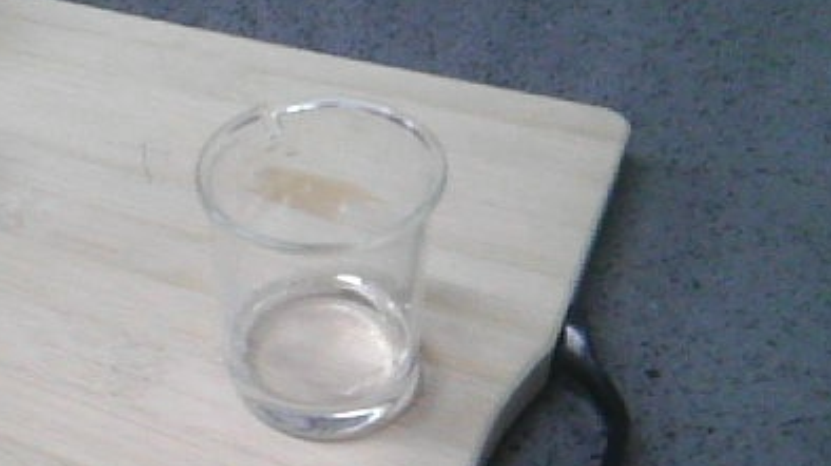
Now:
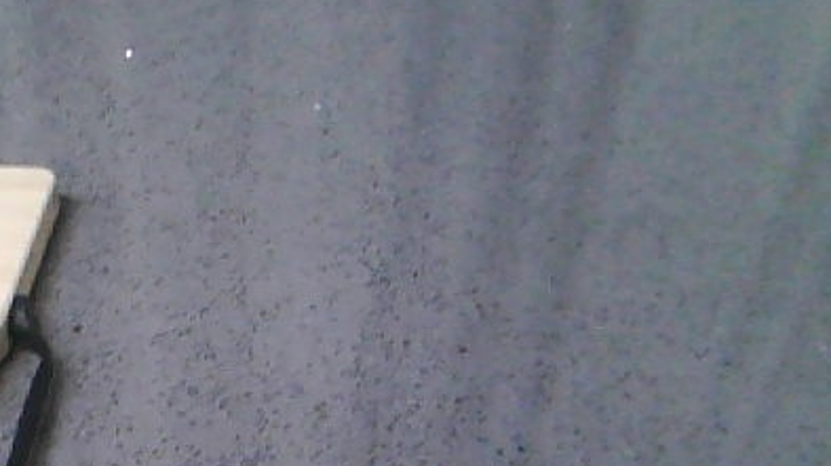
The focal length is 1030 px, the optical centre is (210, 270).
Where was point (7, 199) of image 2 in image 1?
[558, 148]
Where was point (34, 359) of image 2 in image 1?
[587, 410]
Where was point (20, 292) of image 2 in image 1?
[572, 298]
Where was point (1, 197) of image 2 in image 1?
[549, 144]
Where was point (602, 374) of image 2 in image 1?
out of view
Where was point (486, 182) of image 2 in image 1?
out of view
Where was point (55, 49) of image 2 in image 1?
out of view
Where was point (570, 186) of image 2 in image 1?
out of view
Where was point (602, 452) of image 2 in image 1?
out of view
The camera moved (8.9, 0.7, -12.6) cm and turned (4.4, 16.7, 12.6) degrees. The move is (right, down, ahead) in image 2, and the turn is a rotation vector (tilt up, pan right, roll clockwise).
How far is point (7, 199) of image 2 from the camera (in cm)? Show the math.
Match in image 1: (558, 148)
Lens distortion: small
Without the rotation = (558, 148) rotated by (-4.4, -16.7, -12.6) degrees = (222, 195)
Disparity in x = 222 - 7 = 215 px
Pixels from centre = 222 - 210 = 12 px
Depth = (focal length * move right - pixels from centre * move ahead) / disparity = (1030 * 8.9 - 12 * (-12.6)) / 215 = (9167 - (-151.2)) / 215 = 9318.2 / 215 = 43.3 cm
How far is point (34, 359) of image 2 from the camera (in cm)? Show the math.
Match in image 1: (587, 410)
Lens distortion: small
Without the rotation = (587, 410) rotated by (-4.4, -16.7, -12.6) degrees = (304, 430)
Disparity in x = 304 - 34 = 270 px
Pixels from centre = 304 - 210 = 94 px
Depth = (focal length * move right - pixels from centre * move ahead) / disparity = (1030 * 8.9 - 94 * (-12.6)) / 270 = (9167 - (-1184.4)) / 270 = 10351.4 / 270 = 38.3 cm
